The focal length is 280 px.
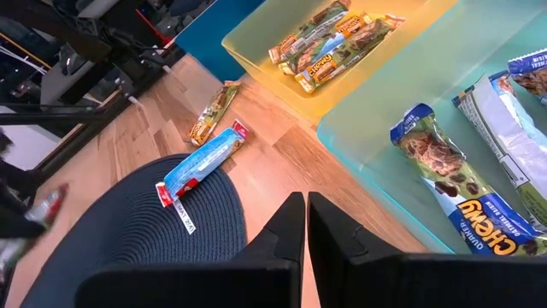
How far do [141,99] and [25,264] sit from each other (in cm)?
37.6

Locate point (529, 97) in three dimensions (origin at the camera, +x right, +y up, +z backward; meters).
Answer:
(0.187, 0.042, -0.203)

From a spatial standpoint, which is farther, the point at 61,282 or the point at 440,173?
the point at 61,282

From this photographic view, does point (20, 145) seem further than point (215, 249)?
Yes

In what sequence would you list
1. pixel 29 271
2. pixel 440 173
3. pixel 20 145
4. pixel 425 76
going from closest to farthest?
pixel 440 173
pixel 425 76
pixel 29 271
pixel 20 145

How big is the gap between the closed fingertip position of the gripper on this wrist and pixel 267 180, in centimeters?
18.7

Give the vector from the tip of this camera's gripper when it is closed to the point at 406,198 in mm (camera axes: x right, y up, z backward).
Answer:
(87, -16, -100)

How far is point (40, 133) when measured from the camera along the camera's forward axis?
2.879 metres

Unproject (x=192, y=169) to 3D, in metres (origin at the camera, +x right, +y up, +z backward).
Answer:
(-0.104, -0.020, -0.338)

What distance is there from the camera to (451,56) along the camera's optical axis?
0.776 ft

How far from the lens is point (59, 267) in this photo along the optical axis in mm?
397

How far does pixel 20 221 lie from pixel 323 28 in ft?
1.471

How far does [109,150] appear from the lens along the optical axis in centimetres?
56.5

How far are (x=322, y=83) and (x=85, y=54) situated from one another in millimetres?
515

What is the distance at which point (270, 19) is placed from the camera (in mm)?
421

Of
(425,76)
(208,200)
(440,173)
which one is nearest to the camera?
(440,173)

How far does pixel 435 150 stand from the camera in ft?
0.646

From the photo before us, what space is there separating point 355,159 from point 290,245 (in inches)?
7.49

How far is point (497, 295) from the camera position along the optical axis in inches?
1.38

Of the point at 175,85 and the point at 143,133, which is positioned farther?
the point at 175,85

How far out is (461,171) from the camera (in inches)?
7.13

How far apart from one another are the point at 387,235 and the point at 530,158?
0.321 feet

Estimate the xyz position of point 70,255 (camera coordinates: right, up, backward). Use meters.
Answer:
(-0.305, -0.150, -0.402)

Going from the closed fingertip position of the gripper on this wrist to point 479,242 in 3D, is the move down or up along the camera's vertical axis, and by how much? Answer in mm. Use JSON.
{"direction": "down", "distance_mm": 33}

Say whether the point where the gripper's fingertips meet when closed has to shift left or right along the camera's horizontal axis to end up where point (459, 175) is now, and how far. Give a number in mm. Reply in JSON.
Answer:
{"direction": "right", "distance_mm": 109}

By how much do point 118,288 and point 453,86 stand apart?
0.285m

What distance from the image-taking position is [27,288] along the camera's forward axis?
41.0 centimetres
